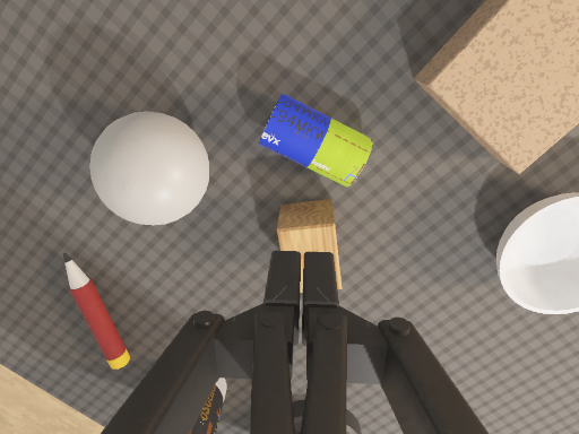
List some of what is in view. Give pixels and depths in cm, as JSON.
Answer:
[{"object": "ball", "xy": [149, 168], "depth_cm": 20.3}, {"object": "bowl", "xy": [543, 255], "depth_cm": 27.8}, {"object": "box", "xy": [511, 77], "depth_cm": 20.3}, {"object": "marker", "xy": [96, 315], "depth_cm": 30.8}, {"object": "block", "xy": [309, 231], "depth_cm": 23.8}, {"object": "battery", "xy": [316, 141], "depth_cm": 22.3}]

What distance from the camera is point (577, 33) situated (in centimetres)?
19.4

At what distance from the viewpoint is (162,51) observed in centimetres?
23.8

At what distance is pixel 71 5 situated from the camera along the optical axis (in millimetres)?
230

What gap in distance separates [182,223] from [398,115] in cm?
16.6

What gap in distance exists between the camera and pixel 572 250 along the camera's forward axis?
0.904 feet

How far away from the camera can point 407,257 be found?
0.948 feet

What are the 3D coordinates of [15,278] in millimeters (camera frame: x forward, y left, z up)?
(315, 220, -49)

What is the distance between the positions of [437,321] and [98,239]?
269 mm

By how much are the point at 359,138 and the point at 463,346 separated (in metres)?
0.204

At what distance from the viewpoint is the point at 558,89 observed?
0.205 meters

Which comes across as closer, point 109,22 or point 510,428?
point 109,22

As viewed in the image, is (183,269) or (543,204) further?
(183,269)

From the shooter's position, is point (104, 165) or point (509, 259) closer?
point (104, 165)

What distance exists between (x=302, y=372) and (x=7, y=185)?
272mm

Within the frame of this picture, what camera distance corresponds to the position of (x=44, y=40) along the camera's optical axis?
0.783 ft

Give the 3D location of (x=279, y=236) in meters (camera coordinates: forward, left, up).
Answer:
(0.241, 0.006, -0.012)

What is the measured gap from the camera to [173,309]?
1.050 feet
